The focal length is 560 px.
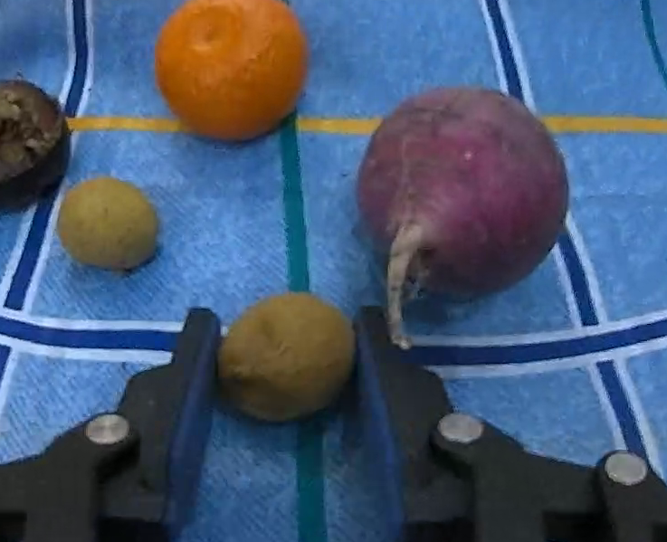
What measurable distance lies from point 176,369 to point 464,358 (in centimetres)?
7.0

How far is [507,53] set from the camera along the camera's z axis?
180 millimetres

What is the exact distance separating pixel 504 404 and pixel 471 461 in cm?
5.4

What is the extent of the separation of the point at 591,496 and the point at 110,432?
0.242 ft

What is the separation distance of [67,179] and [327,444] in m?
0.112

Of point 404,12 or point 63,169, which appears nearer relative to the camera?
point 63,169

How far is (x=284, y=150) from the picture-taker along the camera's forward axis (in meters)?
0.166

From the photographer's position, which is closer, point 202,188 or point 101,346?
point 101,346

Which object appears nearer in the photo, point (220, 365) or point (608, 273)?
point (220, 365)

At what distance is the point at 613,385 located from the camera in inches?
5.12

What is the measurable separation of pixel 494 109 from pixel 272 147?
75 mm

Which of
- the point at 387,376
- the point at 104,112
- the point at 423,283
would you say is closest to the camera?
the point at 387,376

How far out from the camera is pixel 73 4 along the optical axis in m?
0.174

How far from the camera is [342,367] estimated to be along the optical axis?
11.3 cm

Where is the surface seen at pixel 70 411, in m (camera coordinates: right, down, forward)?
(-0.060, 0.035, 0.117)

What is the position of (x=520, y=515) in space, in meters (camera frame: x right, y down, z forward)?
(0.025, 0.033, 0.066)

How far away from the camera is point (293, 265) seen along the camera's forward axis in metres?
0.144

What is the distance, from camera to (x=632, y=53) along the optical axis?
7.46 inches

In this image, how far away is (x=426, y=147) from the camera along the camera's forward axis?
11.6 centimetres

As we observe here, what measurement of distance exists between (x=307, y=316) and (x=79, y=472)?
56mm

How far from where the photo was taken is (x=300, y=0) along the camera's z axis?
0.175 meters

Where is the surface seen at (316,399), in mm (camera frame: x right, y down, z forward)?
(-3, 26, 112)

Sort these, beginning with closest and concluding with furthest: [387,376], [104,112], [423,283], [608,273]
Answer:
1. [387,376]
2. [423,283]
3. [608,273]
4. [104,112]
